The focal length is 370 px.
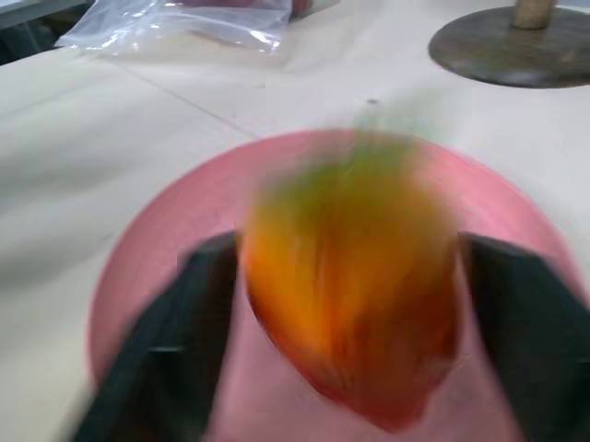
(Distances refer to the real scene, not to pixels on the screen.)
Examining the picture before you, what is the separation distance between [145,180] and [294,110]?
13.9 centimetres

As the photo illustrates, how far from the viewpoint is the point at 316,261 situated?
7.8cm

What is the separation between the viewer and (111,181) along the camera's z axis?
0.276 meters

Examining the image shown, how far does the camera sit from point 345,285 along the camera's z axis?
0.075 metres

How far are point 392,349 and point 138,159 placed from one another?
0.274m

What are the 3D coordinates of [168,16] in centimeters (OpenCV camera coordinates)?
(-14.1, -23.7, 41.6)

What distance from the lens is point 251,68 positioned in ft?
1.283

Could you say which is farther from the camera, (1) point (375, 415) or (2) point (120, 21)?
(2) point (120, 21)

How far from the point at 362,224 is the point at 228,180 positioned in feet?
0.519

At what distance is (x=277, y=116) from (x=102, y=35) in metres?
0.295

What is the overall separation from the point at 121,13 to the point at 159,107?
0.663 feet

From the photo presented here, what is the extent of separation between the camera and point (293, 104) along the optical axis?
1.079ft

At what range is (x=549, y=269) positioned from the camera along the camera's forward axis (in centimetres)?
7.3

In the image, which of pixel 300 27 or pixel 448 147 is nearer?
pixel 448 147

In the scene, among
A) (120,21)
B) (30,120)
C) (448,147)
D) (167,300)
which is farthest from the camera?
(120,21)

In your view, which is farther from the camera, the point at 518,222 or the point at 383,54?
the point at 383,54

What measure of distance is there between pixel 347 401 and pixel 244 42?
1.356 ft

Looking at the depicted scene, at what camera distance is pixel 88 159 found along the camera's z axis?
0.300 meters

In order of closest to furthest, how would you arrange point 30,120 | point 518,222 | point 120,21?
point 518,222, point 30,120, point 120,21

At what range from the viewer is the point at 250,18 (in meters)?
0.407

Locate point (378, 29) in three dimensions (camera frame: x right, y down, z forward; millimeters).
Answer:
(106, -231, 433)

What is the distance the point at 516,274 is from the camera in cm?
7.3

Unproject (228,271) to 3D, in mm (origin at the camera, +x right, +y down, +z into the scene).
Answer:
(-14, 11, 83)
